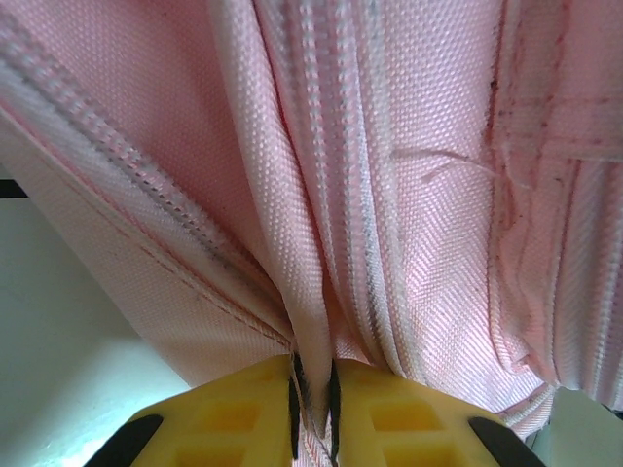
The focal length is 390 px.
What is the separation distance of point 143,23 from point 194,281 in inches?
2.26

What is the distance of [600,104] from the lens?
0.07 meters

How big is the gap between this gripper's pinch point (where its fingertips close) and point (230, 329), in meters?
0.03

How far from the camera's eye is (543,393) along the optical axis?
0.416ft

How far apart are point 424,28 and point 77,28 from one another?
68 mm

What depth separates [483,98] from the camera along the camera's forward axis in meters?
0.08

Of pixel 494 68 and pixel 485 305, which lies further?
pixel 485 305

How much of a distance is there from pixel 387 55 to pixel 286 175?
0.093 feet

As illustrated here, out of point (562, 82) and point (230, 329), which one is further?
point (230, 329)

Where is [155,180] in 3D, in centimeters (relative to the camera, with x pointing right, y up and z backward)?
(-3.5, 1.2, -8.6)

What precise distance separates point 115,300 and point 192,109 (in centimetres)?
5.4

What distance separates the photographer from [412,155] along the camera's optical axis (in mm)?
81

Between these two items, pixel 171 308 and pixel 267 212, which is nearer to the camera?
pixel 267 212

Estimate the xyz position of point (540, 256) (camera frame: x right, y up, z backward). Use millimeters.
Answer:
(56, -5, -92)

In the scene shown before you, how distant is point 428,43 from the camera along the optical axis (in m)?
0.07

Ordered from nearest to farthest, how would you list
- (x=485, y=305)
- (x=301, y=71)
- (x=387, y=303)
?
(x=301, y=71) < (x=387, y=303) < (x=485, y=305)

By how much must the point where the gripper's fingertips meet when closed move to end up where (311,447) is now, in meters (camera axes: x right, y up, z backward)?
(-0.001, -0.018, 0.000)

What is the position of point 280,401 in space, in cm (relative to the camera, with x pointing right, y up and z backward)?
(-0.5, -3.0, -6.9)

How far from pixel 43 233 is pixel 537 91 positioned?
0.368 ft

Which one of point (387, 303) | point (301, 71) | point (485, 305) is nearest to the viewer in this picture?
point (301, 71)

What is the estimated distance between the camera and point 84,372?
9.2cm

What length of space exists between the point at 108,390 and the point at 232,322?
3.5 centimetres

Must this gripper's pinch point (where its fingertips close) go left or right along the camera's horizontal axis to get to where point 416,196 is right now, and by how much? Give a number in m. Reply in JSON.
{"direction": "right", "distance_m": 0.022}

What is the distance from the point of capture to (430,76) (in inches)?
2.99

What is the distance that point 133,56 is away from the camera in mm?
80

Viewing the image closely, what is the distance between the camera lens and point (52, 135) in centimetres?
7.9
